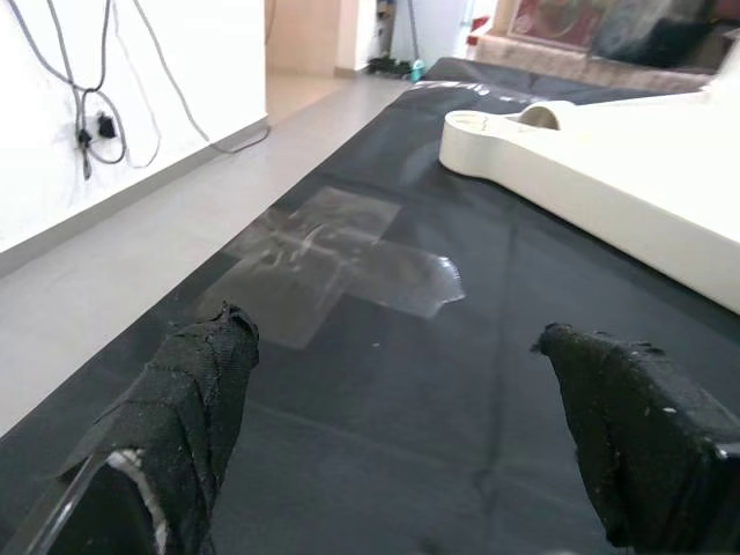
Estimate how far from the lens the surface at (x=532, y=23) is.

1.003 metres

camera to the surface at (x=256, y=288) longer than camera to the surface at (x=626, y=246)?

no

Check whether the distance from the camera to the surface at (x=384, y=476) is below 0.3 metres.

yes

